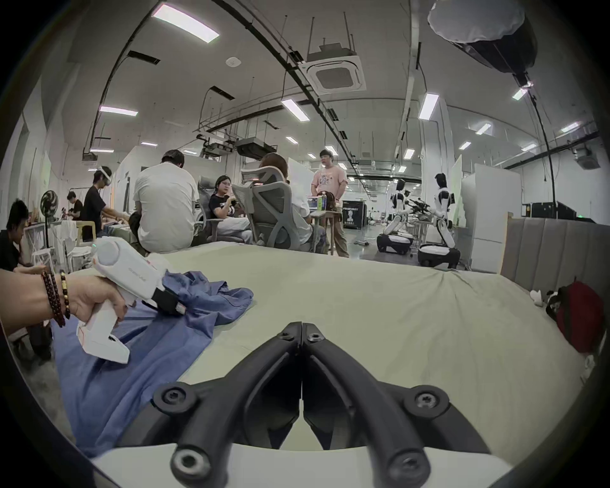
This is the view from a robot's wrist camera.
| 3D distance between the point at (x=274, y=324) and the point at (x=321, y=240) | 4.8 ft |
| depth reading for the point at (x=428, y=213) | 8.2 ft |
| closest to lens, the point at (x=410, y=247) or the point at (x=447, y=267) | the point at (x=447, y=267) |
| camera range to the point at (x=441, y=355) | 0.8 ft |
